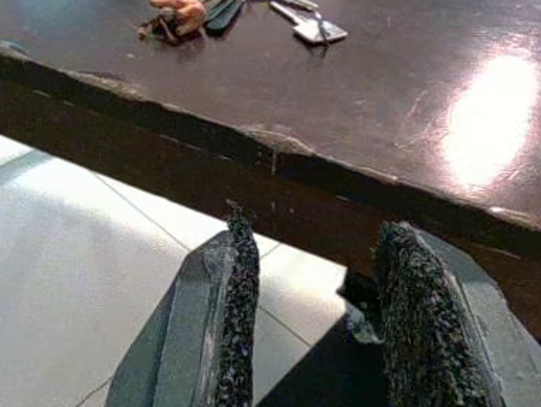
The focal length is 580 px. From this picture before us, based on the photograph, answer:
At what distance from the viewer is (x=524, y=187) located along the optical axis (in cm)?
20.0

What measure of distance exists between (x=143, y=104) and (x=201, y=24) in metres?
0.067

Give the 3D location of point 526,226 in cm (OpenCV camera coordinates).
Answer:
(8.3, 0.7, 18.8)

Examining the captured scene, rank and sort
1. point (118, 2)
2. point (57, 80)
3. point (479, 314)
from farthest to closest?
point (118, 2) → point (57, 80) → point (479, 314)

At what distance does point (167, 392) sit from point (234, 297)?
0.019 m

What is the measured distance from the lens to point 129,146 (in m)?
0.243

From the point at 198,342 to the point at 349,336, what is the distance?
937 mm

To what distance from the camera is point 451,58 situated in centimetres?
26.4

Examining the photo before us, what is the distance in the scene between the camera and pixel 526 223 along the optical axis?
0.188 meters

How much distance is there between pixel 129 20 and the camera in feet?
0.886

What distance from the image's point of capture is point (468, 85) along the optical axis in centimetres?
24.7

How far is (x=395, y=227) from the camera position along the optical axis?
11.0cm

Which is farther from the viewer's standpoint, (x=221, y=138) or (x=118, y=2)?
(x=118, y=2)

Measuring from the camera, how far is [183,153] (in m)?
0.232

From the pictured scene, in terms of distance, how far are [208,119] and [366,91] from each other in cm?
6.8

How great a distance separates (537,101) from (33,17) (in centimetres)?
23.2

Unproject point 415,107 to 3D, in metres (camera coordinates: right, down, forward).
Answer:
(0.059, -0.039, 0.232)

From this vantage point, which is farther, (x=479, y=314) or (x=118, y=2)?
(x=118, y=2)

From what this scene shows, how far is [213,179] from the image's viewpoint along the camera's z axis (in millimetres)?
234

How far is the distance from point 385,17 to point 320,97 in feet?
0.288

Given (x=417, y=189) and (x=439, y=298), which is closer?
(x=439, y=298)

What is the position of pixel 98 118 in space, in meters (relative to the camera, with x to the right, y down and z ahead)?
(-0.073, -0.036, 0.240)

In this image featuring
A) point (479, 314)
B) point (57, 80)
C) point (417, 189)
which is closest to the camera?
point (479, 314)
